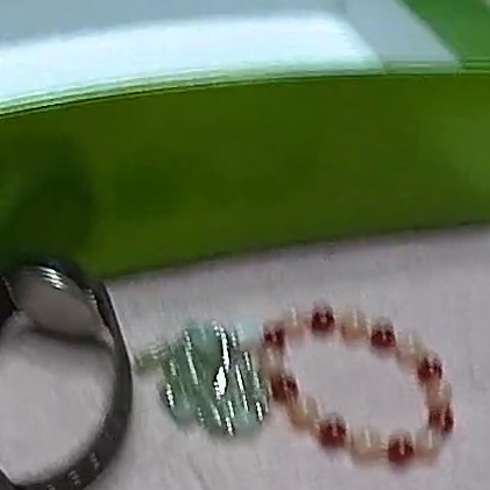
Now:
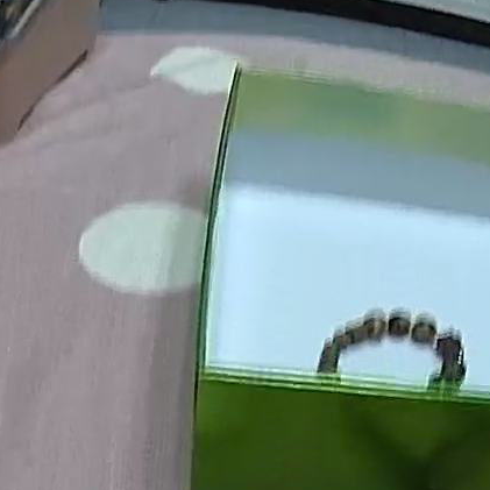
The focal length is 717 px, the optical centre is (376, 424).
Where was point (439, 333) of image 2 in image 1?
hidden
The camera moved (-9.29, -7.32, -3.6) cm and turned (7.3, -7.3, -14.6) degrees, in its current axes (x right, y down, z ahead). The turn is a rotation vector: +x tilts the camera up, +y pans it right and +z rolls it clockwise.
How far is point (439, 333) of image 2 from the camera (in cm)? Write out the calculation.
Same point in image 1: hidden, so can't triangulate
Depth by eye: about 33.2 cm
